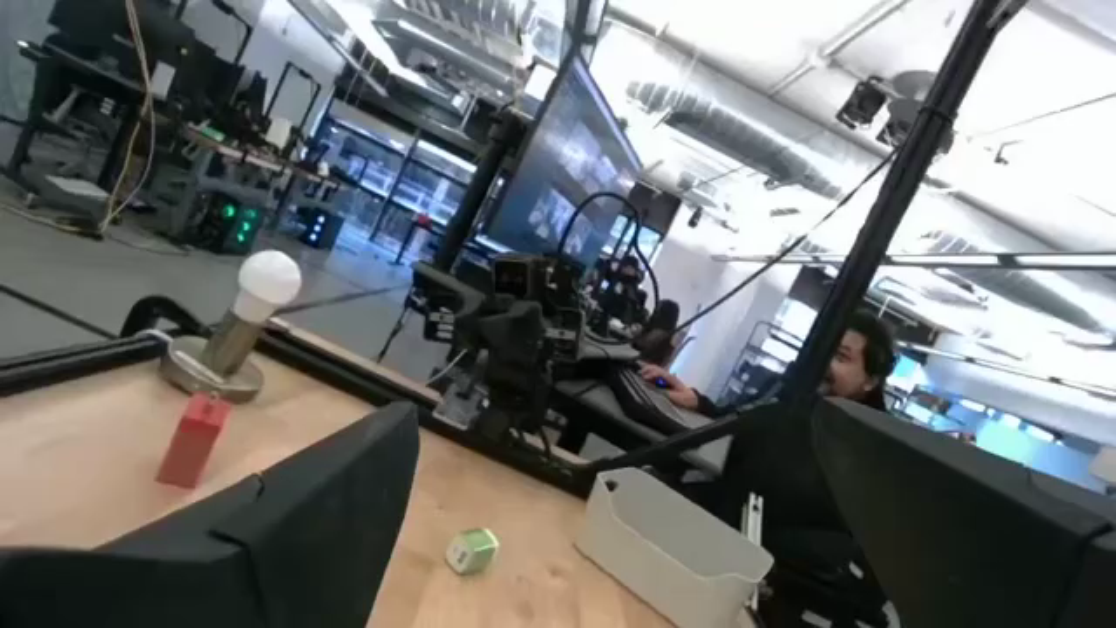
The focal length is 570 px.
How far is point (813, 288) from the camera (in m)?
4.566
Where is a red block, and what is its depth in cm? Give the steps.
Position in the image: (206, 409)
Opposite edges: (175, 484), (212, 396)
Size in pixels = √((212 - 175)² + (484 - 396)²) = 95 px
Physical size ≈ 6.6 cm
Depth = focal length × physical size / size in pixels = 570 × 6.6 / 95 = 39.6 cm
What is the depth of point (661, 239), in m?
4.776
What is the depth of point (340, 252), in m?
4.843
